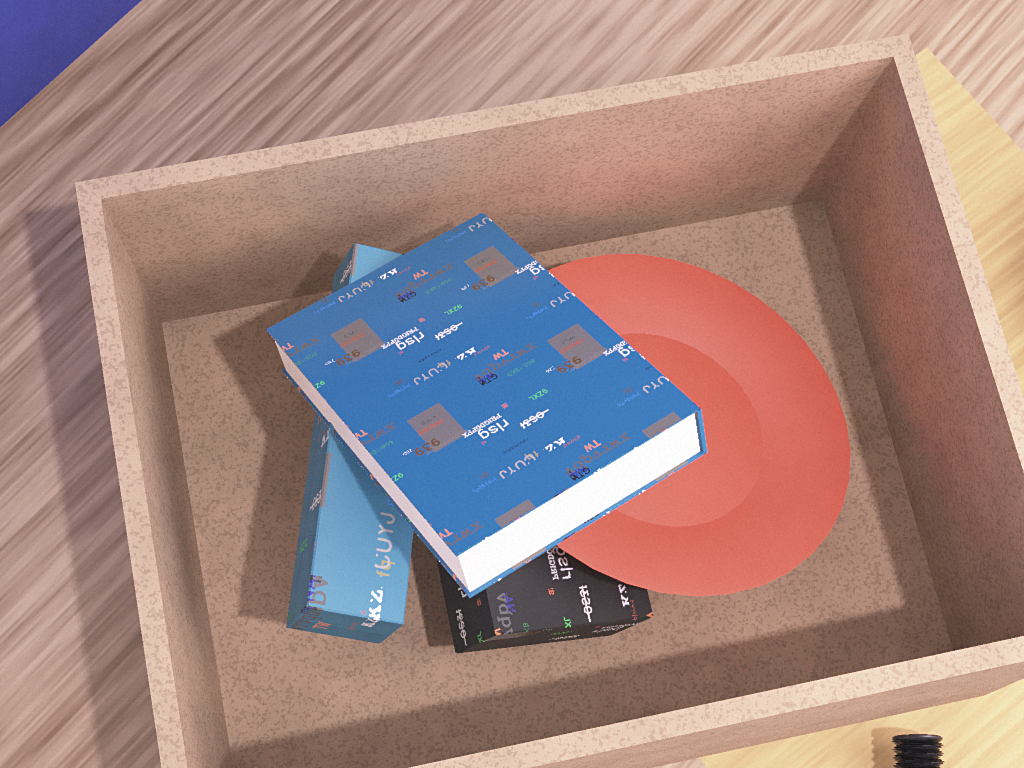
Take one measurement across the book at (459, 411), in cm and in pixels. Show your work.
Real size ≈ 12.5 cm
Opposite edges: (375, 482), (587, 307)
Size in pixels = √((587 − 375)² + (482 − 307)²) = 275 px
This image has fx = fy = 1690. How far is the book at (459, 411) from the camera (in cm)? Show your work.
Distance = focal length × real size ÷ size in pixels = 1690 × 12.5 ÷ 275 = 76.8 cm
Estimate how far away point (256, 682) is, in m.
0.873
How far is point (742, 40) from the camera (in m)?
1.000
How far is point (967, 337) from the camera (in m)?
0.782
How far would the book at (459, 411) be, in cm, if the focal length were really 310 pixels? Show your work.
Distance = focal length × real size ÷ size in pixels = 310 × 12.5 ÷ 275 = 14.1 cm
